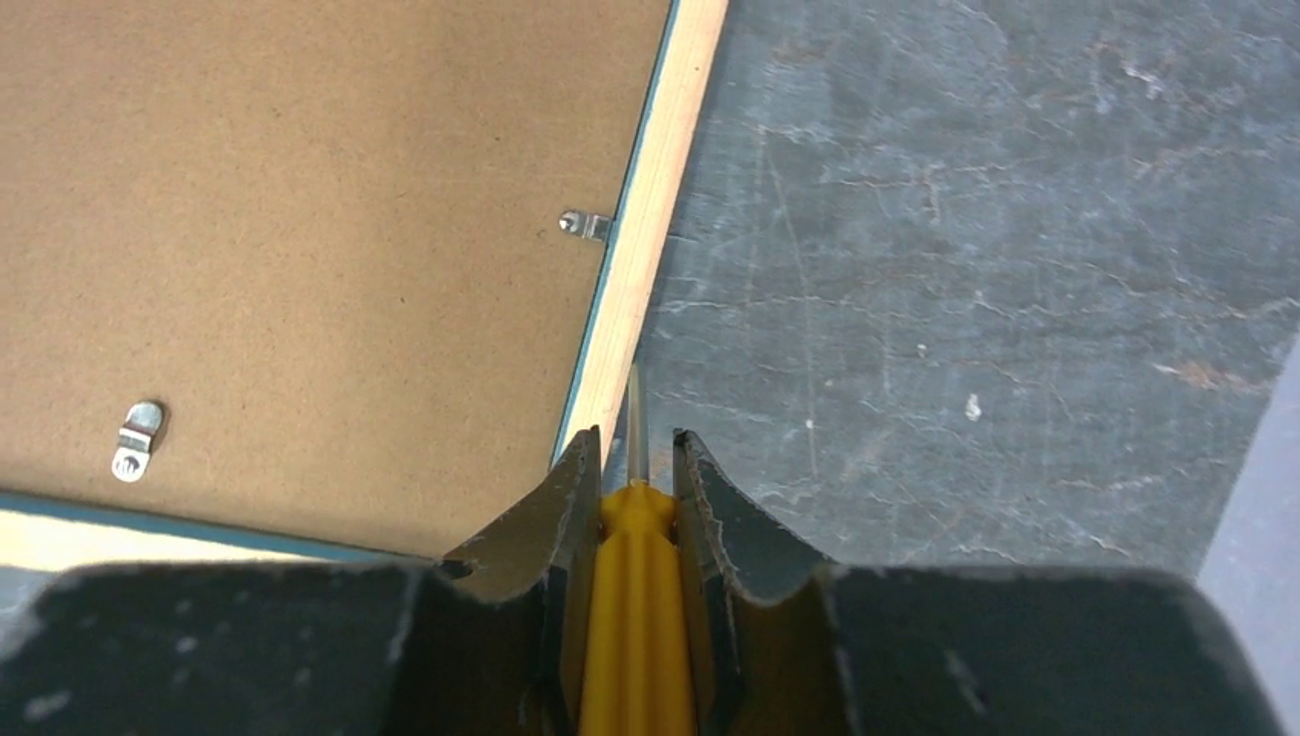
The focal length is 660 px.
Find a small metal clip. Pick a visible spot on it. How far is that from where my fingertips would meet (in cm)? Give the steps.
Where the fingertips would meet: at (639, 445), depth ≈ 15.0 cm
Small metal clip: at (137, 436), depth ≈ 18.7 cm
Ahead = object depth − fingertip depth = 18.7 − 15.0 = 3.7 cm
Right of the fingertips ≈ -14.3 cm
Down from the fingertips ≈ 0.2 cm
Straight-line distance = √(ahead² + right² + down²) = √(3.7² + (-14.3)² + 0.2²) = 14.8 cm
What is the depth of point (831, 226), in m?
0.24
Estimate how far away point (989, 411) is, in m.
0.26
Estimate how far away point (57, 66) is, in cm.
17.1
